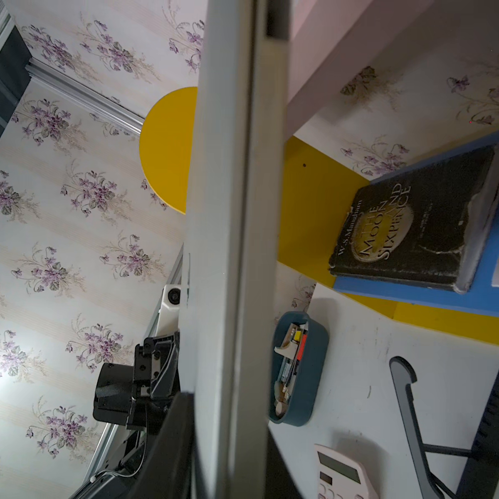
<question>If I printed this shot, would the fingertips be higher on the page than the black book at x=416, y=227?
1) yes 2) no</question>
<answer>2) no</answer>
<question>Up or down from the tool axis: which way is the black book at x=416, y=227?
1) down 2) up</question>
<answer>1) down</answer>
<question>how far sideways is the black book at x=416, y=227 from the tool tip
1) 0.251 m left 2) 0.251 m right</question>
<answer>2) 0.251 m right</answer>
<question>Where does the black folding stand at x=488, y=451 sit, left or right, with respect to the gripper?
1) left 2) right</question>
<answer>2) right</answer>
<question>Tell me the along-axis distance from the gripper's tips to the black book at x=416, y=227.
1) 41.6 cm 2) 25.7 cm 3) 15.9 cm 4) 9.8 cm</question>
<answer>2) 25.7 cm</answer>
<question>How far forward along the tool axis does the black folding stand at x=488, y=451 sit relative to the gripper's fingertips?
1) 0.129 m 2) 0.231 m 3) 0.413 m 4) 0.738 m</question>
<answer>1) 0.129 m</answer>
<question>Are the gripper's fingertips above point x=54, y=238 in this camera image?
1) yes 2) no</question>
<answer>2) no</answer>
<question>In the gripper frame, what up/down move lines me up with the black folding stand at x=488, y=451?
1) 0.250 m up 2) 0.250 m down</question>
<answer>2) 0.250 m down</answer>
